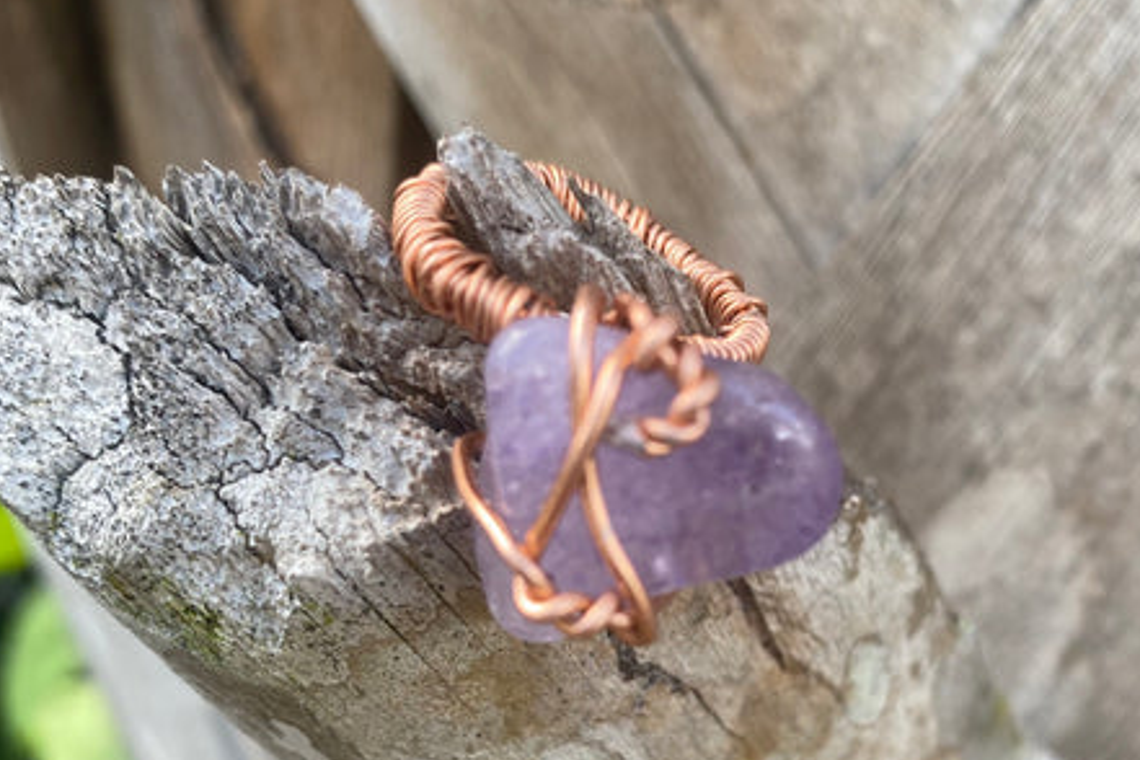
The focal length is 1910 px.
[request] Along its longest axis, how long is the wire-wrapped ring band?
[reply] 0.8 inches
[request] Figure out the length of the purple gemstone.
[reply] 0.8 inches
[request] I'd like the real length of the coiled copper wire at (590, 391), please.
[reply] 1.0 inches
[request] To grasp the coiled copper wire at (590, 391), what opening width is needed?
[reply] 0.7 inches
